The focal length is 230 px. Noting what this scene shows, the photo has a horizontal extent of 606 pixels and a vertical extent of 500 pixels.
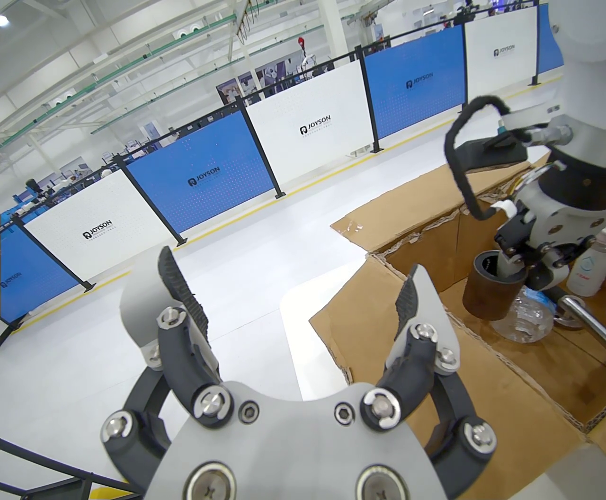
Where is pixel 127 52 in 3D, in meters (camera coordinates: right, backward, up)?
(-4.959, -6.139, 6.008)

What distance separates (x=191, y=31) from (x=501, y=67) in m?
8.260

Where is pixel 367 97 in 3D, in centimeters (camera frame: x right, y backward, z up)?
(85.6, -259.2, 184.5)

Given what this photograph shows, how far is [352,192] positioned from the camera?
2269 millimetres

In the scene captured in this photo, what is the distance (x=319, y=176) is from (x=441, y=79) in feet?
6.413

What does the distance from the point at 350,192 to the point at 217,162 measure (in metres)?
1.533

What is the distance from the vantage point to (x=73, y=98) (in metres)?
6.309

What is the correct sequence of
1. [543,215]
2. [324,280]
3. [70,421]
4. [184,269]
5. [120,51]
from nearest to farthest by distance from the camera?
1. [543,215]
2. [324,280]
3. [70,421]
4. [184,269]
5. [120,51]

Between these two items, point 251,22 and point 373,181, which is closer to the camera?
point 373,181

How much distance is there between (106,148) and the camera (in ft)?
24.515

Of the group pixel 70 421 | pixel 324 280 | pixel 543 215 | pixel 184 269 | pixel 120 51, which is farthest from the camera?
pixel 120 51

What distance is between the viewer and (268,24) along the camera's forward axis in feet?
23.117

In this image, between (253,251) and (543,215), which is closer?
(543,215)

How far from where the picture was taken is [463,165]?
9.27 inches

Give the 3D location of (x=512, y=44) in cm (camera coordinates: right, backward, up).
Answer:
(292.7, -262.3, 283.3)

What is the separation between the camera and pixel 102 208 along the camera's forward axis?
2.539 meters

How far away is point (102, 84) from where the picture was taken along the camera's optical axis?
6476 mm

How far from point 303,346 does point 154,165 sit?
2809 millimetres

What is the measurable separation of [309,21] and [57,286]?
32.750ft

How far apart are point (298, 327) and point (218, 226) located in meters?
2.621

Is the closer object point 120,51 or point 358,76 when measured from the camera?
point 358,76

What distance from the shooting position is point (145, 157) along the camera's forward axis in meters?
2.391

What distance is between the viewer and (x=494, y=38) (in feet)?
8.352
